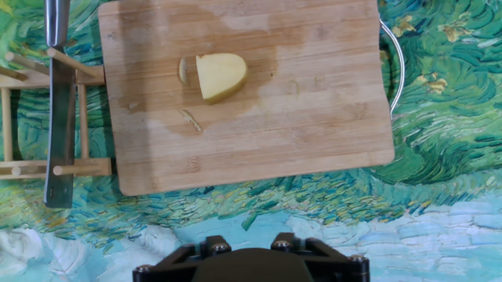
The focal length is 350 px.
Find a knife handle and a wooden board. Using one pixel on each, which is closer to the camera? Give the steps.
Knife handle: pixel (58, 32), depth: about 35.3 cm
Wooden board: pixel (302, 124), depth: about 42.6 cm
Compare the depths: 35.3 < 42.6
Closer: knife handle
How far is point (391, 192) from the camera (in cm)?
44.1
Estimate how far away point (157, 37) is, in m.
0.427
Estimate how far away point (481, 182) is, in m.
0.440
